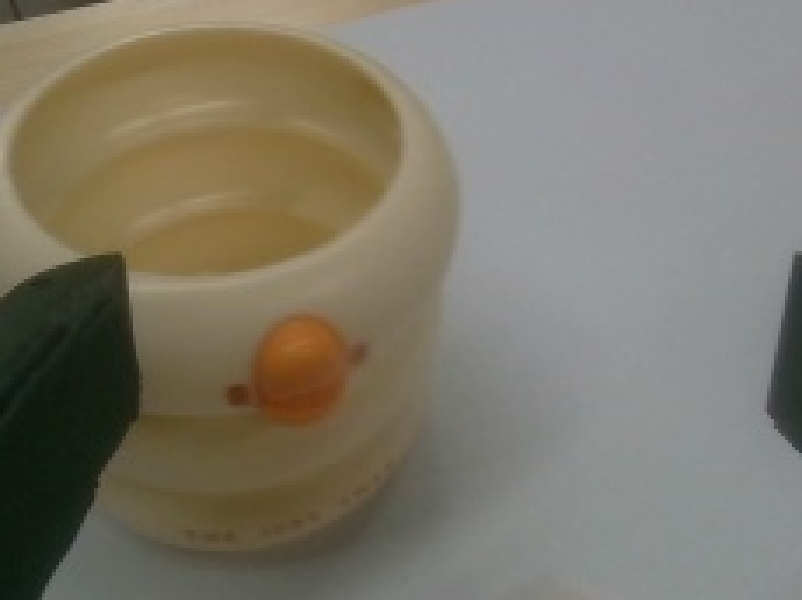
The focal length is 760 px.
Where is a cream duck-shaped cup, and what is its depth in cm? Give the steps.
Position in the image: (224, 155)
Edge pixels: (109, 48), (375, 491)
Size in pixels = sqrt((375 - 109)^2 + (491 - 48)^2) = 517 px
True size ≈ 12.3 cm
Distance = focal length * true size / size in pixels = 760 * 12.3 / 517 = 18.1 cm
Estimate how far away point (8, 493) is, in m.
0.065
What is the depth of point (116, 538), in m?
0.192
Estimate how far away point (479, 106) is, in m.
0.323
